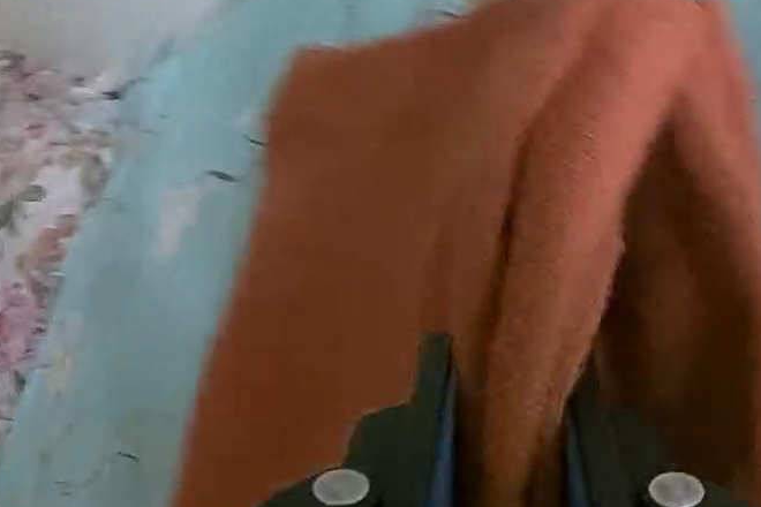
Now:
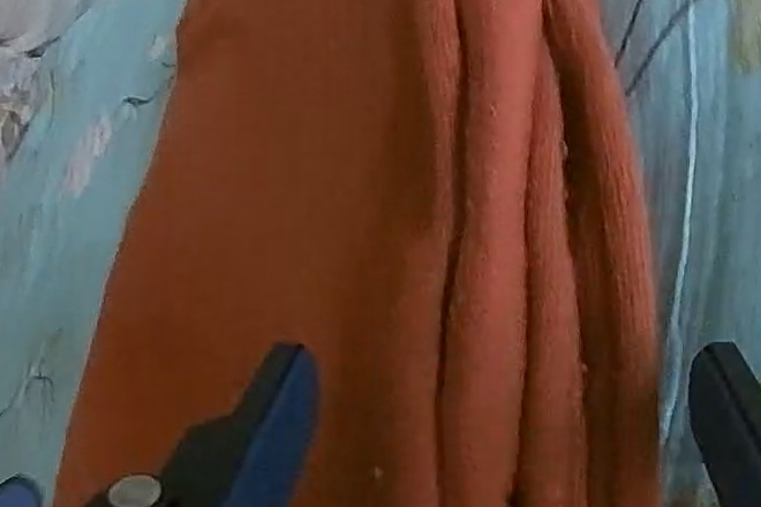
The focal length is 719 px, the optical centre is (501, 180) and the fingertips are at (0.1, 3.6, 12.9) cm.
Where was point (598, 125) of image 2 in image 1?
[760, 330]
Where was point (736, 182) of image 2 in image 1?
out of view
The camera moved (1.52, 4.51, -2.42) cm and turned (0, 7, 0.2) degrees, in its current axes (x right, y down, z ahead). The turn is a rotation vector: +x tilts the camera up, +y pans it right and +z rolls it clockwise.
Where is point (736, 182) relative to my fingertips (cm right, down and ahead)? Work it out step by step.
Same point in image 1: out of view, so can't triangulate
Depth ≈ 13.9 cm
Right of the camera ≈ 4.7 cm
Down from the camera ≈ 0.1 cm
From the fingertips = (right, down, depth) - fingertips = (4.7, 0.1, 13.9) - (0.1, 3.6, 12.9) = (4.6, -3.5, 1.0) cm
Between the fingers? no
